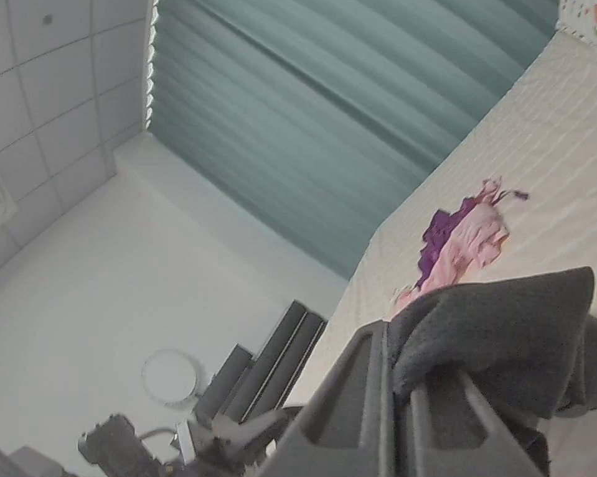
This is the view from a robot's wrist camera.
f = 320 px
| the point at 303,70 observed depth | 1.93m |
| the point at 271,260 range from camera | 3.27m |
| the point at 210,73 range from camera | 2.39m |
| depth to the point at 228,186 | 3.30m |
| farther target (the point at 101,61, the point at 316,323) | the point at 316,323 |
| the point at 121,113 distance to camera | 2.96m |
